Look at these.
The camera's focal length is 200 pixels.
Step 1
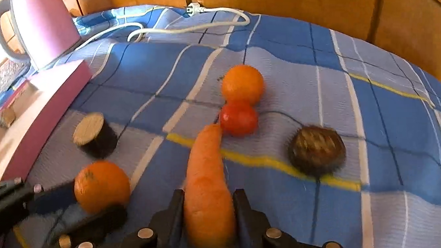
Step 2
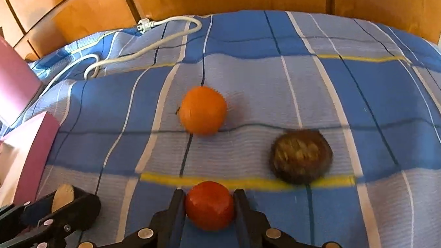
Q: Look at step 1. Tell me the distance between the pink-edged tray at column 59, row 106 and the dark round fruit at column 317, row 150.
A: approx. 10.6 in
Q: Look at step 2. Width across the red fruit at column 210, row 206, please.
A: approx. 1.0 in
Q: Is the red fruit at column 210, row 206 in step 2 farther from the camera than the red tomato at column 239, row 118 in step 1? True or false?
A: false
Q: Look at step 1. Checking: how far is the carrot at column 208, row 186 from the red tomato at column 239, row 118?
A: approx. 2.4 in
